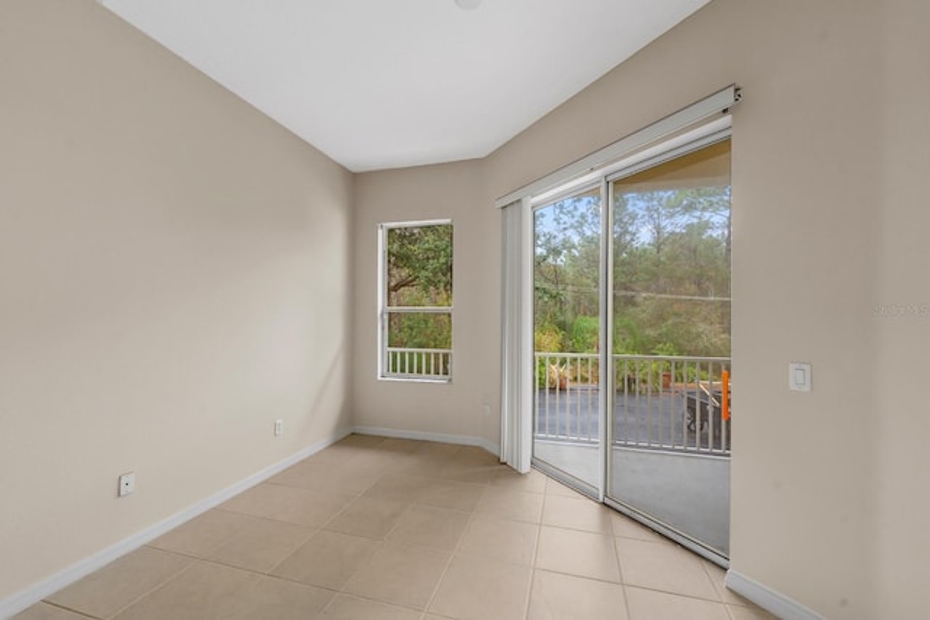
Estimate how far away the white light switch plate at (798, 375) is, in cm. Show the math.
Edges: (800, 362), (800, 391)
Real span: about 11.7 cm
Apparent span = 391 - 362 = 29 px
Focal length: about 380 px
Depth = focal length * real span / apparent span = 380 * 11.7 / 29 = 153.3 cm
